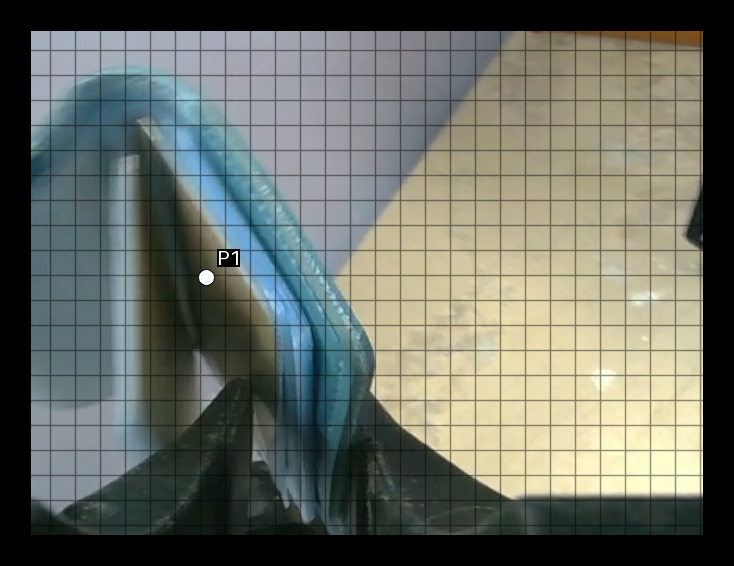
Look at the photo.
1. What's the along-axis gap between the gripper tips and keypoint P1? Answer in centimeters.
0.9 centimetres
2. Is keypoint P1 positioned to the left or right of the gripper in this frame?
left
